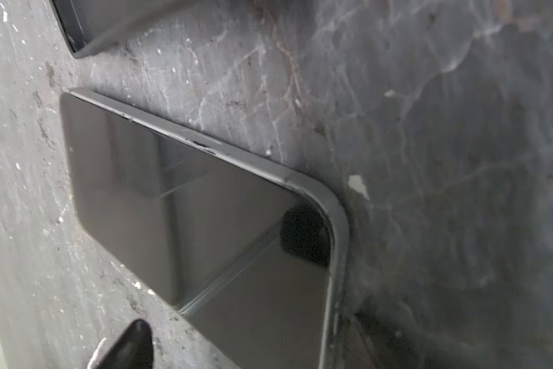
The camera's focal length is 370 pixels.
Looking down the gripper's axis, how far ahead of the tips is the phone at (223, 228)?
3.2 cm.
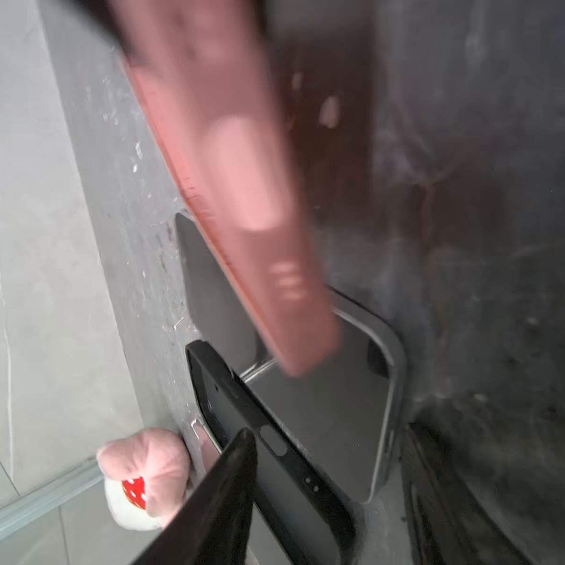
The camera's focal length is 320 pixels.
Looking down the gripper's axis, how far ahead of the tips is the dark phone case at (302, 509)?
2.8 cm.
